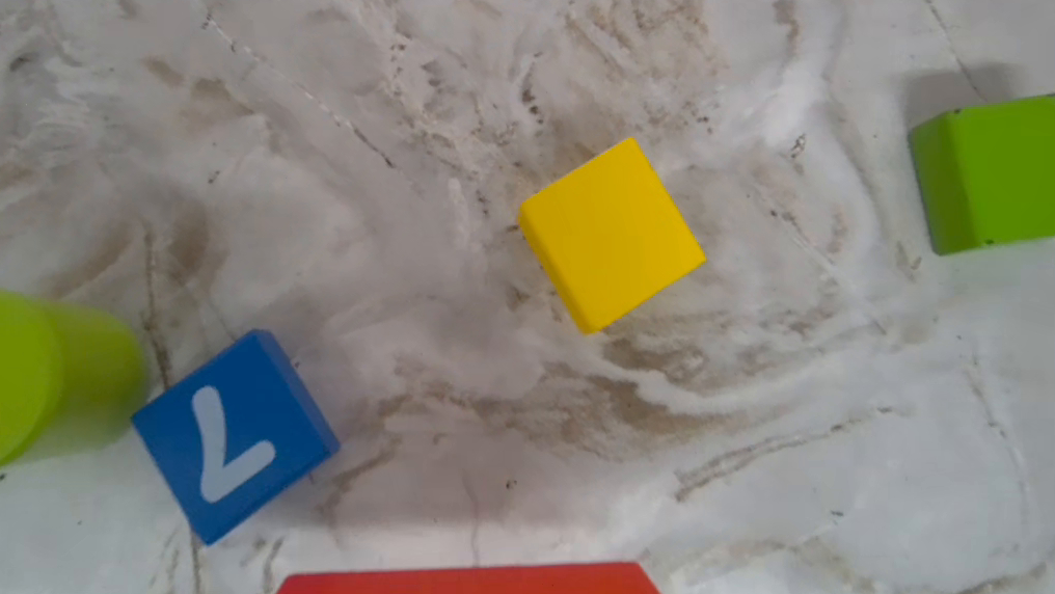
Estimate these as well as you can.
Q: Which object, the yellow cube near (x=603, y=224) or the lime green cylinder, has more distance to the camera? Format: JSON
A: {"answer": "yellow cube"}
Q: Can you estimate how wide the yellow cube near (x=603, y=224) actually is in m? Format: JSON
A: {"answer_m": 0.031}
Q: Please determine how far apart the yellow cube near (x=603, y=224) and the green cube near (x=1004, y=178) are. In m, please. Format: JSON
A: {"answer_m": 0.090}
